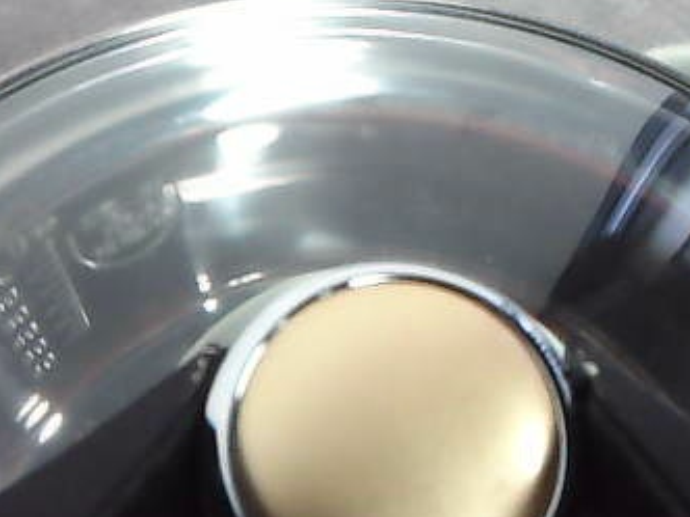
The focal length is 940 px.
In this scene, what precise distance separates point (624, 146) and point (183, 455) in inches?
5.58

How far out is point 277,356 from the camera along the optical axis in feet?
0.341

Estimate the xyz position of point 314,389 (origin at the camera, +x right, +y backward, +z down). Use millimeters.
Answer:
(-3, -102, 14)

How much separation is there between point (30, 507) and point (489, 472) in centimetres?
4.4

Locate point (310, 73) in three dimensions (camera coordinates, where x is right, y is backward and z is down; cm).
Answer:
(-0.8, -21.1, -4.2)

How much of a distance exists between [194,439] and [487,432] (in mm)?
33

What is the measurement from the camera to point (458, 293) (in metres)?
0.109

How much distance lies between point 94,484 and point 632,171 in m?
0.155

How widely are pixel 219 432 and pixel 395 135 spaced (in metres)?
0.122

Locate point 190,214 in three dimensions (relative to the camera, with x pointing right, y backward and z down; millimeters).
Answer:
(-35, -217, -10)

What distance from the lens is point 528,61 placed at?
0.213 meters

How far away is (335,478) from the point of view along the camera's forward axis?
97 mm

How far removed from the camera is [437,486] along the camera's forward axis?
0.096 m

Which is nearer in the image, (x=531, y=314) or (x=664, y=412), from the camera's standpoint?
(x=664, y=412)

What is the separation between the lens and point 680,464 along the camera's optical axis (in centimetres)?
9.4

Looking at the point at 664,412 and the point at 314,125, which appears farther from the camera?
the point at 314,125

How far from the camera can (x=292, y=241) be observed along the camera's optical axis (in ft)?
0.738

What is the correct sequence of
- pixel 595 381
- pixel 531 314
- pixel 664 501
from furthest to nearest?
pixel 531 314 > pixel 595 381 > pixel 664 501

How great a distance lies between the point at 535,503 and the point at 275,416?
2.8 centimetres

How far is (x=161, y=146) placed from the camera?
0.684 ft

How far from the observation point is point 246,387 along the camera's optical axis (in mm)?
104

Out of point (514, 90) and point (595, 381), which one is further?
point (514, 90)

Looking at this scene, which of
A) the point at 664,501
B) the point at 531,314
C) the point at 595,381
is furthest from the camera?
the point at 531,314
